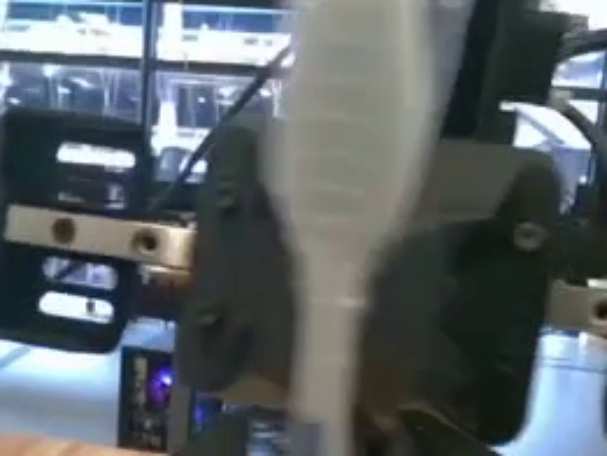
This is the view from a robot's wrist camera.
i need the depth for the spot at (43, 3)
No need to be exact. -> 14 ft
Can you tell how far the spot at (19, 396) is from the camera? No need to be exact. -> 10 ft
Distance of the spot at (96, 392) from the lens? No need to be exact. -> 10 ft
